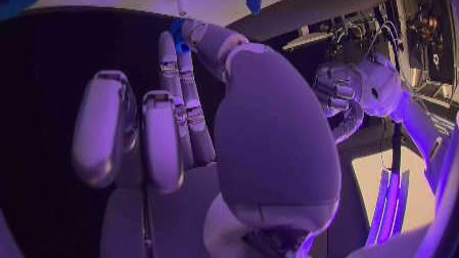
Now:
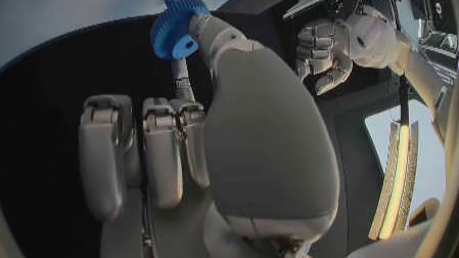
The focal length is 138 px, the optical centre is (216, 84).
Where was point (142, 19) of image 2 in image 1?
[145, 16]
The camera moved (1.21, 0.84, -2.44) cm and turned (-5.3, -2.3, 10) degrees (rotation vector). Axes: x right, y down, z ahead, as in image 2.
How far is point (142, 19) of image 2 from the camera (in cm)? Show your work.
Same point in image 1: (145, 16)
Lens distortion: too large to triangulate
Estimated depth ≈ 16.8 cm
